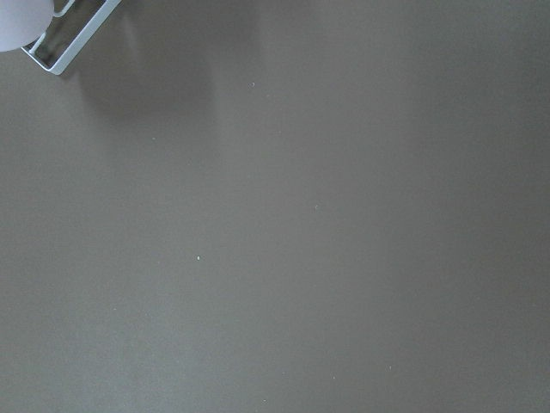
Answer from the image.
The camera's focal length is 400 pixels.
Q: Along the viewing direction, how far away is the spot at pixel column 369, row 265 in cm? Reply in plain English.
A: Looking through the camera, the spot at pixel column 369, row 265 is about 36.2 centimeters away.
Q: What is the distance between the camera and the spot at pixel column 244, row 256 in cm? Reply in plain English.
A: In this image, the depth of the spot at pixel column 244, row 256 is roughly 36.8 centimeters.
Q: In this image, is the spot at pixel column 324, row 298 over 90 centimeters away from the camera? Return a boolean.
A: False
